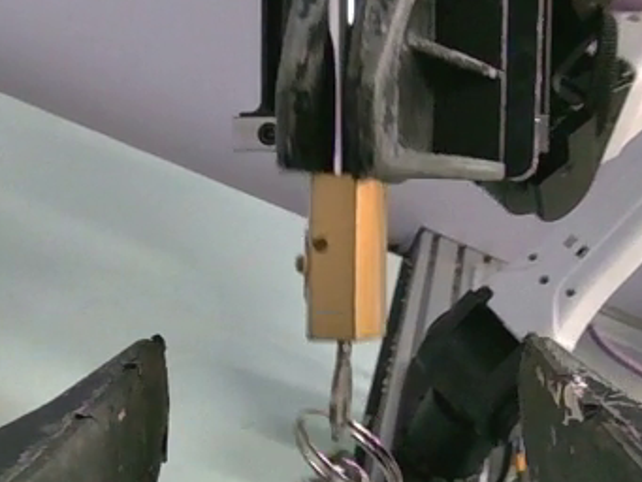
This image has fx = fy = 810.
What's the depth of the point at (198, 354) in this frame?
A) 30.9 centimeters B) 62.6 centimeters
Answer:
B
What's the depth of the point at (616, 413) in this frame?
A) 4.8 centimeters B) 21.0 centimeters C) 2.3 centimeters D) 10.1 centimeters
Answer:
D
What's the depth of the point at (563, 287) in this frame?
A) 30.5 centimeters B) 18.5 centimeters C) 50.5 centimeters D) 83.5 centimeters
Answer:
C
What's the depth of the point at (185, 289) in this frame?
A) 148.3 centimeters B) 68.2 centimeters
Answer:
B
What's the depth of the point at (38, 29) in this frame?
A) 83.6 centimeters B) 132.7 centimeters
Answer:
A
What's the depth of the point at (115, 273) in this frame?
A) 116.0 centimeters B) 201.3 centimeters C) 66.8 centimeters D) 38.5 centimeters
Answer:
C
